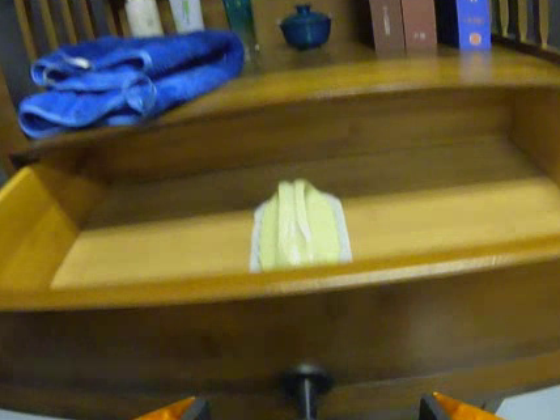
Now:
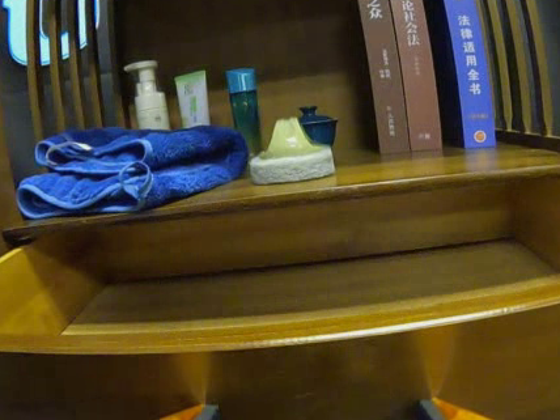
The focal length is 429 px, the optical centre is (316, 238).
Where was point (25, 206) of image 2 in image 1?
[27, 126]
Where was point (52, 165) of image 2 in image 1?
[51, 83]
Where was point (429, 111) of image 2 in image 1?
[425, 13]
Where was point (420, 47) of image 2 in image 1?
out of view
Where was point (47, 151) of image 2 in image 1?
[44, 71]
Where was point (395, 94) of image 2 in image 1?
out of view
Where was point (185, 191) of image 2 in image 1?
[186, 97]
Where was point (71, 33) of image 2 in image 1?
out of view
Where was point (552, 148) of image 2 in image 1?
[547, 58]
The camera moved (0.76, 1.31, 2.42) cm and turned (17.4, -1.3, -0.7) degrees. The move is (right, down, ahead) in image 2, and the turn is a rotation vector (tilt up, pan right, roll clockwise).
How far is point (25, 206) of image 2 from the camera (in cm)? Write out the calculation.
Same point in image 1: (27, 126)
Lens distortion: too large to triangulate
Depth: about 33.2 cm
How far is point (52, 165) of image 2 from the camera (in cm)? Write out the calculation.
Same point in image 1: (51, 83)
Lens distortion: too large to triangulate
Depth: about 34.6 cm
